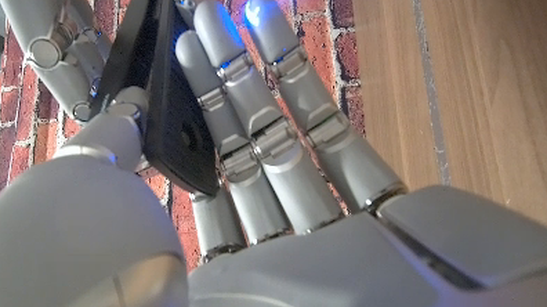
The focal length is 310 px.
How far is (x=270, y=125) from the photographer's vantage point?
0.110 meters

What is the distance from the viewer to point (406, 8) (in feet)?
1.212

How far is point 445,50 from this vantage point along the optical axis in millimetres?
293

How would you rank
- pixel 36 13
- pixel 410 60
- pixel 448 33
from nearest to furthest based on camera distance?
pixel 36 13, pixel 448 33, pixel 410 60

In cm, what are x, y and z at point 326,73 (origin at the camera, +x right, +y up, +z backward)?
(9.5, 14.0, -62.3)

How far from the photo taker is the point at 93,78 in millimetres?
161

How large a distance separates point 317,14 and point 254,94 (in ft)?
1.938

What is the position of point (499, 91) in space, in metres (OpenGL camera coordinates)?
(0.140, 0.036, -0.228)

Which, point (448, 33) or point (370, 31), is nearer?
point (448, 33)

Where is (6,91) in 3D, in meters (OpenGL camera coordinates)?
(-0.687, 0.147, -0.679)

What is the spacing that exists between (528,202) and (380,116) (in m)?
0.293

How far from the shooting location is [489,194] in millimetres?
244

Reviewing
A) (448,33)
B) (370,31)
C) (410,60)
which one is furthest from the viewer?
(370,31)

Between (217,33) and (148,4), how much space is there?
0.223ft

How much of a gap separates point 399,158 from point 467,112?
161mm

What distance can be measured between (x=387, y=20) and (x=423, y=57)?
123 mm

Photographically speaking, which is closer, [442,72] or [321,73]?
[442,72]

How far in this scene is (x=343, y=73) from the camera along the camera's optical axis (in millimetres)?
620

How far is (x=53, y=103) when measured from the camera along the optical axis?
2.158 feet

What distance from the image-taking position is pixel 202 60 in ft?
0.419

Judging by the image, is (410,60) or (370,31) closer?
(410,60)

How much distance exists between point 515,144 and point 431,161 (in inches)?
4.54

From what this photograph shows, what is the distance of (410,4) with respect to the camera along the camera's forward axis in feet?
1.176
